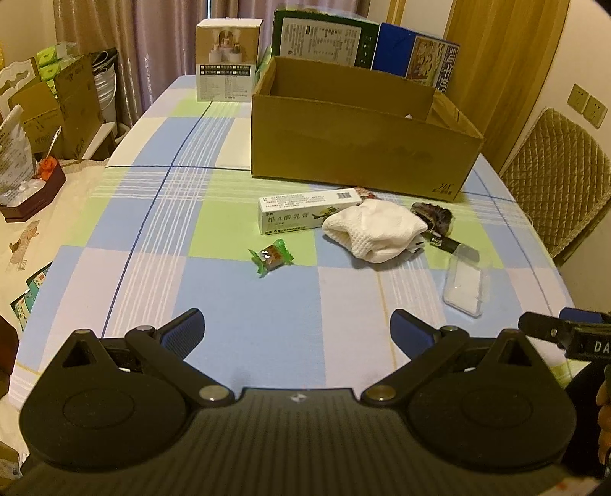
Question: How far away does point (x=436, y=335) sit from the point where this was shot? No need to be exact. Don't use digits.
Answer: Four inches

Question: quick q: point (x=446, y=145) farther from cam than point (x=149, y=74)? Reply YES or NO.
Answer: NO

Question: Depth estimate for point (x=108, y=142), please. No need to be exact. Don't use digits.
Answer: Forty-five inches

Question: How far is point (x=252, y=327) from where the picture was taken? No need to be exact. Don't use digits.
Answer: Ten inches

Question: I'd like to know which is nearer the camera: point (x=81, y=143) or point (x=258, y=7).
Answer: Point (x=81, y=143)

Question: Let me check the distance from point (x=436, y=335) to point (x=81, y=143). No need to be exact. Don't use digits.
Answer: Fifty-four inches

